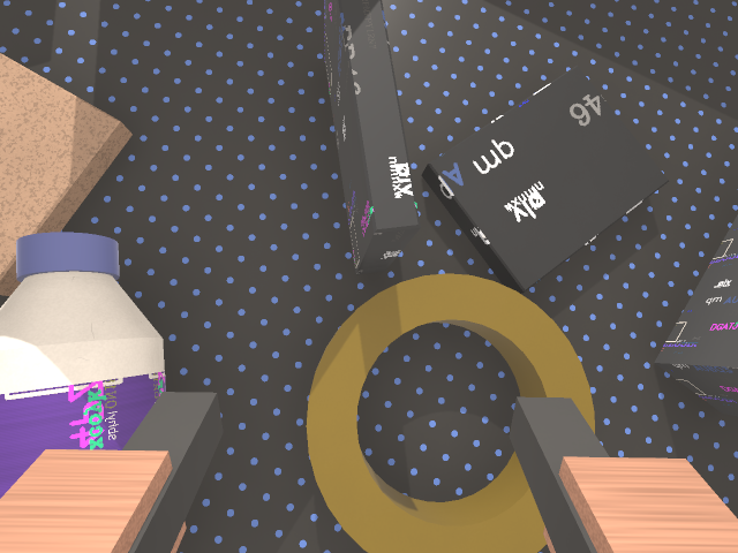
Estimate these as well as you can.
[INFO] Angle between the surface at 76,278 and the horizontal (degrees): 45°
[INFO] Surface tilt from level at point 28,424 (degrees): 6°
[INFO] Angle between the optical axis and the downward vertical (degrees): 11°
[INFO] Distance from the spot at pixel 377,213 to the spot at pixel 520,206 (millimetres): 96 millimeters
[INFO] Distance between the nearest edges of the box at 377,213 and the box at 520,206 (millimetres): 24 millimeters
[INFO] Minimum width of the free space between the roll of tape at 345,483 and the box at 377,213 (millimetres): 9 millimeters
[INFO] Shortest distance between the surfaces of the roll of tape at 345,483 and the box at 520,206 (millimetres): 5 millimeters
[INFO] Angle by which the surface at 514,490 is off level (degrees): 90°
